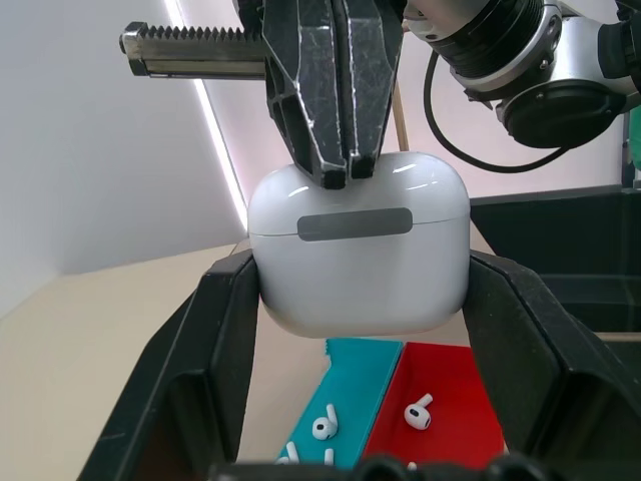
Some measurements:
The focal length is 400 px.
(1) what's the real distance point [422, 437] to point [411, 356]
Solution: Approximately 2.5in.
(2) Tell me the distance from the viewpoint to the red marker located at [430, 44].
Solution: This image doesn't seem to have a red marker in it.
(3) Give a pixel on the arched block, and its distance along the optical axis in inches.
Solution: I can't tell, because I don't see any arched block.
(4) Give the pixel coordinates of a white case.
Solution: [359, 245]
